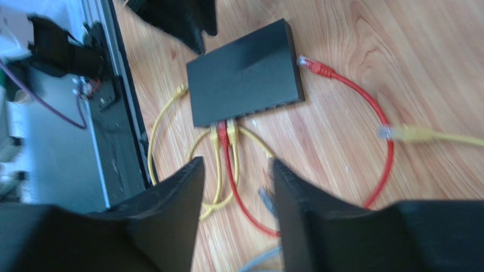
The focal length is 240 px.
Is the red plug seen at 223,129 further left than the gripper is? Yep
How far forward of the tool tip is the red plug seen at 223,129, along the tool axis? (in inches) 5.6 inches
